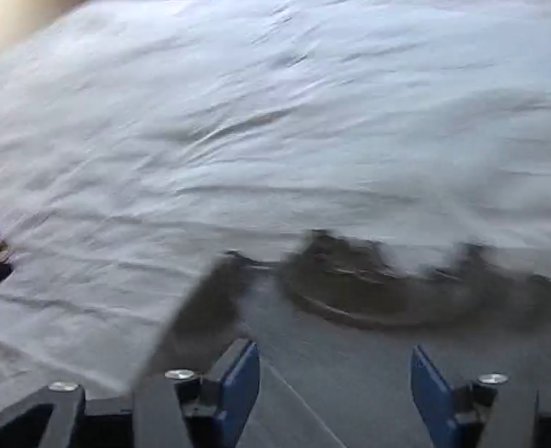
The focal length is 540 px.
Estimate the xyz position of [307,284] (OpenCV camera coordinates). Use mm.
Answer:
(21, 41, 358)

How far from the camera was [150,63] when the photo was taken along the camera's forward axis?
94.4 centimetres

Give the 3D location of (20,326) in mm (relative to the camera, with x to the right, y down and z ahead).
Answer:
(-203, 80, 384)

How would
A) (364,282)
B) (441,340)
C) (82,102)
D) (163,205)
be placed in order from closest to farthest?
(441,340) < (364,282) < (163,205) < (82,102)

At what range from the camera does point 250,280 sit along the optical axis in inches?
14.93

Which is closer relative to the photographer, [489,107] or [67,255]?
[67,255]

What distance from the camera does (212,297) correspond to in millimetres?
372

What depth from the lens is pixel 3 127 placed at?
0.817m

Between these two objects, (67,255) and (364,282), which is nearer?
(364,282)

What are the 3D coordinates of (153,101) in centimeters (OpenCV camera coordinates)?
(-17.9, -17.6, 75.2)

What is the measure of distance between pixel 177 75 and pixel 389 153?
1.535ft

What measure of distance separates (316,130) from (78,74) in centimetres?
64.7

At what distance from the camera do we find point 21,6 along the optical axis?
2.081m

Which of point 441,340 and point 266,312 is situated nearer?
point 441,340

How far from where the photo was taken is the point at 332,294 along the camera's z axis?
34.6 cm

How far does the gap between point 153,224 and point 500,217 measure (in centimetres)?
29.4

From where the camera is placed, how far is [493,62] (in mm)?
660

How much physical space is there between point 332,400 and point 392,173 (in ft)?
0.804

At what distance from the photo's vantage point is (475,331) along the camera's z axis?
297 millimetres

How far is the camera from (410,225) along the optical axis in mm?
396

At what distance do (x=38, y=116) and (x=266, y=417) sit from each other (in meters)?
0.735

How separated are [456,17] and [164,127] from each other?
0.562m

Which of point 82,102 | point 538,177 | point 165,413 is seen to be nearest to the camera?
point 165,413
